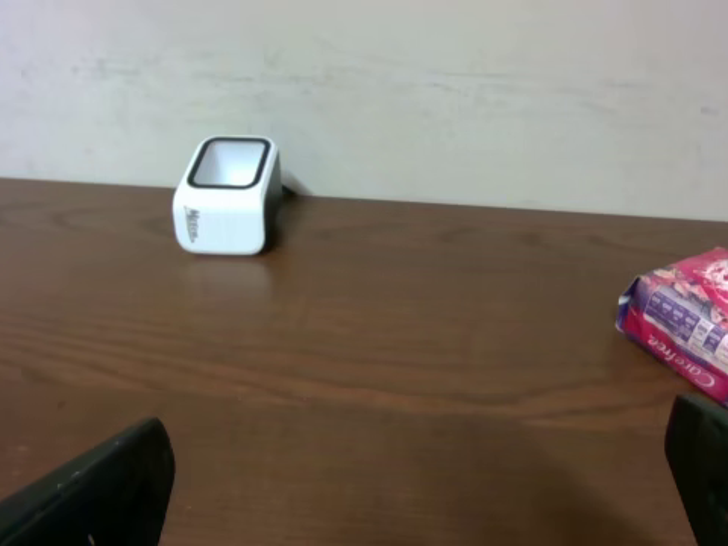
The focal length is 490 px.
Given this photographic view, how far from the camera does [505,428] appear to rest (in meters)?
0.30

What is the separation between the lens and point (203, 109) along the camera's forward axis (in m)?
0.59

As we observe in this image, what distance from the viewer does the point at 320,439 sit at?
0.995ft

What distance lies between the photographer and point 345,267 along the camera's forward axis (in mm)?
473

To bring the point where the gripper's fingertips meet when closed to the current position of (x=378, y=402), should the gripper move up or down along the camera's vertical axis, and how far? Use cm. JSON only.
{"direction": "down", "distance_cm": 5.2}

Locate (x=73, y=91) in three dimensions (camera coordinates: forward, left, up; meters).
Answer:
(0.606, 0.340, 0.214)

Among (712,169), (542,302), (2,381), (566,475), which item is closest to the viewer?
(566,475)

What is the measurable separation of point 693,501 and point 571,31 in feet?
1.66

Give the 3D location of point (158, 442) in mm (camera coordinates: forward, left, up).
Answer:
(95, 38, -32)

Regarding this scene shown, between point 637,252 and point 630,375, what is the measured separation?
202 millimetres

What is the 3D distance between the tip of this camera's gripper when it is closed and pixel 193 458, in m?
0.24

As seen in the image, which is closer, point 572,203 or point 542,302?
point 542,302

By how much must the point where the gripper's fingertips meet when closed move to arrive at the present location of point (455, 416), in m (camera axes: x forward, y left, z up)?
(0.220, -0.052, -0.058)

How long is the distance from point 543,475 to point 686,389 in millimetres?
139

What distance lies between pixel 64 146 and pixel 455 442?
61.0 centimetres

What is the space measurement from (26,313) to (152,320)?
105 mm

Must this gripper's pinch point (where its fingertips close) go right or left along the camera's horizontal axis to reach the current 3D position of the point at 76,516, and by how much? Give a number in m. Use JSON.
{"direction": "left", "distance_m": 0.049}

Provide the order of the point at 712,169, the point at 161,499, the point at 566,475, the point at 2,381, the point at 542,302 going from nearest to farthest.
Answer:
1. the point at 161,499
2. the point at 566,475
3. the point at 2,381
4. the point at 542,302
5. the point at 712,169

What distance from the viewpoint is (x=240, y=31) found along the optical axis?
53.6 cm

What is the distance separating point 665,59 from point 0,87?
752mm

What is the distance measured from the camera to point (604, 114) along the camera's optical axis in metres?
0.51

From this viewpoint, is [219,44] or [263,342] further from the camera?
[219,44]

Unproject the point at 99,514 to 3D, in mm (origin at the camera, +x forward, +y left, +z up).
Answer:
(79, 40, -37)

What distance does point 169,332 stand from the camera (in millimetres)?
395

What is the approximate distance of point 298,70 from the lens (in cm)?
54.5

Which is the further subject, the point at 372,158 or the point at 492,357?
the point at 372,158

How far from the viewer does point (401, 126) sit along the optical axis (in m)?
0.56
